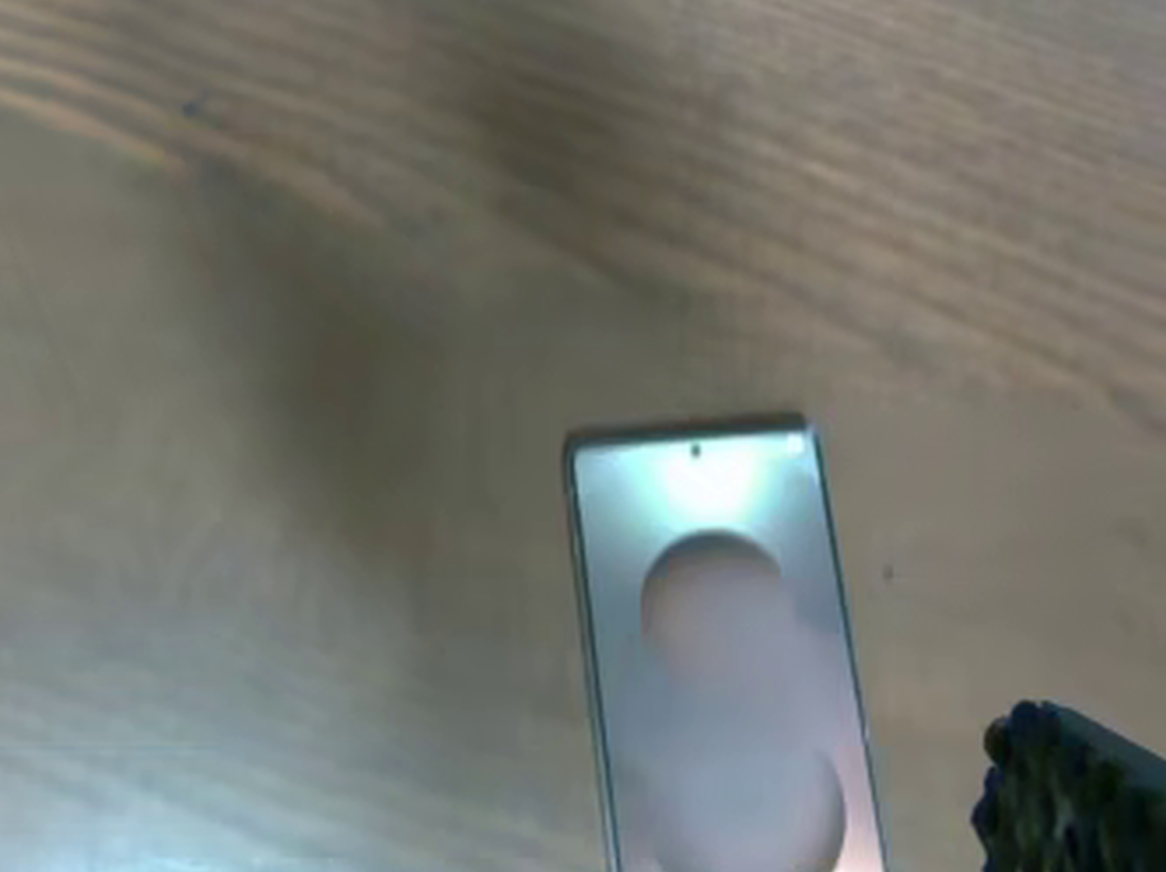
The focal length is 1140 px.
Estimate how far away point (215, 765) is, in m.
0.309
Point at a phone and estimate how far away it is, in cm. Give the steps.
Location: (719, 663)
Endpoints: (596, 731), (860, 699)
Size in the image = sqrt((860 - 596)^2 + (731 - 699)^2) = 266 px
Real size ≈ 7.8 cm
Depth = focal length * real size / size in the image = 1140 * 7.8 / 266 = 33.4 cm
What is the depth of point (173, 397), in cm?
33.3
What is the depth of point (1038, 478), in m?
0.356
